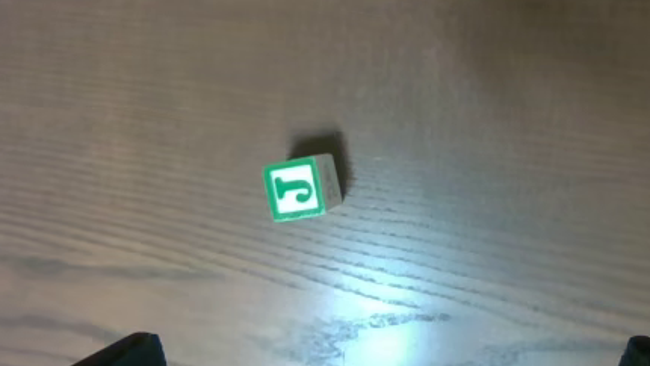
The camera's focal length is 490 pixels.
[request] What's the distance to the point at <380, 114> from the camera position? Round it.
[reply] approx. 27 centimeters
[request] Depth to the point at <34, 159>, please. Round it.
[reply] approx. 34 centimeters
[request] Does the camera see the point at <212, 254> from a shorter distance than the point at <591, 236>? (yes/no)
[reply] no
[request] If I drew a straight line from the point at <34, 159> to the point at <212, 254>, how long would it be? Round it.
[reply] approx. 14 centimeters
[request] Between the point at <52, 215> and the point at <411, 176>, which is nearer the lens?
[reply] the point at <411, 176>
[request] Let me check the distance from the point at <363, 174> to the point at <52, 215>. Round it.
[reply] approx. 21 centimeters
[request] Need depth of the point at <363, 174> from the camera. Round it.
[reply] approx. 27 centimeters
